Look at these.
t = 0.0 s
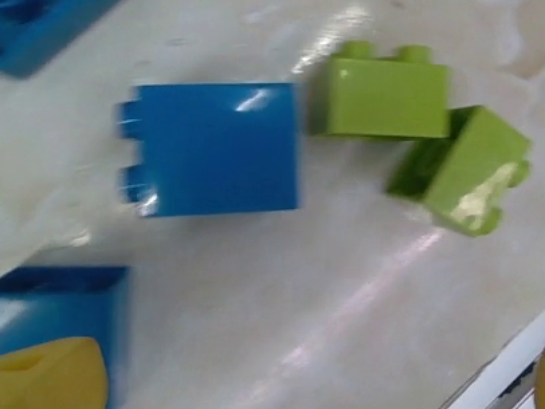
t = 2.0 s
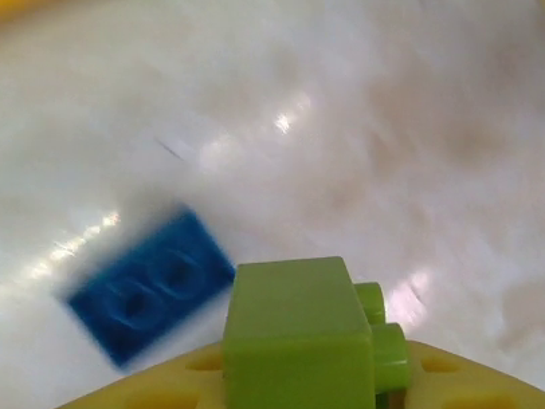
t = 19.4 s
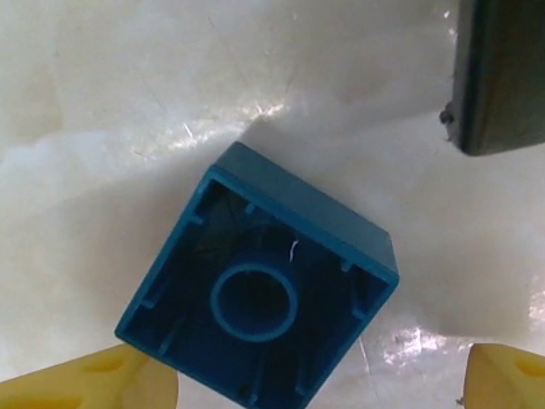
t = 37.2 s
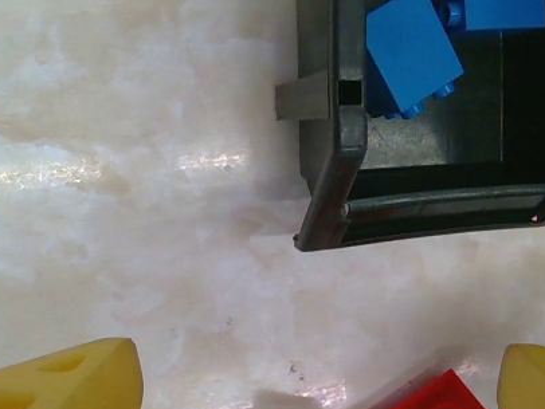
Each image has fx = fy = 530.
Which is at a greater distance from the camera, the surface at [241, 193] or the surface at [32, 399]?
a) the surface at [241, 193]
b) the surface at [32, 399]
a
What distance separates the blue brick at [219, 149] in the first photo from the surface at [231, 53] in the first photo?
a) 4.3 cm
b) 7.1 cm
a
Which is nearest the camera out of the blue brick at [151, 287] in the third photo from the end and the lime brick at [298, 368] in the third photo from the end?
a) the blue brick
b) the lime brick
b
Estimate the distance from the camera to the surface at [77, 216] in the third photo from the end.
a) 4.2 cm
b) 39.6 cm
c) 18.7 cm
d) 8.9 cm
c
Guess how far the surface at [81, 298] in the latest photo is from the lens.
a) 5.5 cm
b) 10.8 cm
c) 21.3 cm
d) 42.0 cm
c
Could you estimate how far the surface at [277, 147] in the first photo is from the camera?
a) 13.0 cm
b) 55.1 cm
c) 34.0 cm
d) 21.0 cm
a
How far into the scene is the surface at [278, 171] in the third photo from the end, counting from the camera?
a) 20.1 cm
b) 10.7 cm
a
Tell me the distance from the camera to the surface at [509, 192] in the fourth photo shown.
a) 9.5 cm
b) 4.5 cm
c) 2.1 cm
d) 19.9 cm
d
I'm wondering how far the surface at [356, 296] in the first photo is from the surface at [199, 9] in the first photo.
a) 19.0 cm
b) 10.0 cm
b
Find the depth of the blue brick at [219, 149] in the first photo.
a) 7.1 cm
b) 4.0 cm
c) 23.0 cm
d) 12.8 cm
d
